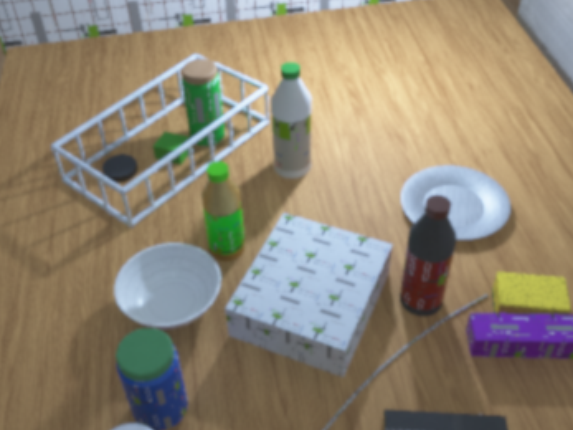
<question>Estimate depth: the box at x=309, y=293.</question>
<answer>roughly 0.925 metres</answer>
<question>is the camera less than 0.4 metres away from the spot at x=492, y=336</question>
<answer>no</answer>
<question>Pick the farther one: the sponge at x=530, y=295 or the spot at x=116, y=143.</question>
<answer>the spot at x=116, y=143</answer>
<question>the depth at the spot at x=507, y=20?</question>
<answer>roughly 1.504 metres</answer>
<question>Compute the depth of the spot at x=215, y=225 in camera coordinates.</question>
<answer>roughly 0.996 metres</answer>
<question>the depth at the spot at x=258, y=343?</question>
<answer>roughly 0.934 metres</answer>
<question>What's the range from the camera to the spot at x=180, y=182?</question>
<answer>roughly 1.173 metres</answer>
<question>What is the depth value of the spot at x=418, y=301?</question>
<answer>roughly 0.951 metres</answer>
